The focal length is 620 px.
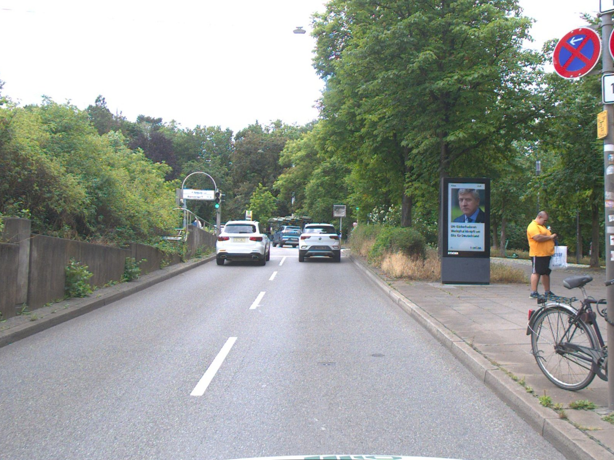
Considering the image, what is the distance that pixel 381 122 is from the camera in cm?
2216

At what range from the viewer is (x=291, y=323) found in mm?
10082

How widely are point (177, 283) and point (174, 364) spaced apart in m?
9.73

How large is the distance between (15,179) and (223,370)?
20.7 feet

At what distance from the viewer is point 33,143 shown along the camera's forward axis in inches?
460

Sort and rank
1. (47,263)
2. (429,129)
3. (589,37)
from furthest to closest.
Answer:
1. (429,129)
2. (47,263)
3. (589,37)

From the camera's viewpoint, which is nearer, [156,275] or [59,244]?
[59,244]

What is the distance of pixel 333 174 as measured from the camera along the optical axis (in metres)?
55.3

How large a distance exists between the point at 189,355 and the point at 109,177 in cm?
748

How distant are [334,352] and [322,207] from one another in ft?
155

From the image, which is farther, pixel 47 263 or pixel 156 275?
pixel 156 275

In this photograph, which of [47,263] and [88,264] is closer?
[47,263]

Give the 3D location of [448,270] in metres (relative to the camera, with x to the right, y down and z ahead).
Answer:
(3.58, 0.99, 15.61)

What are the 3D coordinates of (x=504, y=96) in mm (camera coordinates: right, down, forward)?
(6043, -3916, 18822)

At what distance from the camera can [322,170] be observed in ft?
181

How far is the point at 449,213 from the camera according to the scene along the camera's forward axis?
1564 cm

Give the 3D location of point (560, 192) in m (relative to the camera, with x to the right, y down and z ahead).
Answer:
(10.42, -1.46, 25.24)

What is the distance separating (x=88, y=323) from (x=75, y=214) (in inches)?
161

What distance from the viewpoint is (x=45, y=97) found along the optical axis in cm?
1454

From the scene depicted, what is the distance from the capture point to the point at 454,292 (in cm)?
1346

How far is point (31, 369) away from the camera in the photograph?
22.3ft

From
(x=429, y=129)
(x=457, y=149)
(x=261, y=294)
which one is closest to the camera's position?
(x=261, y=294)

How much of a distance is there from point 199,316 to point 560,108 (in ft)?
34.6
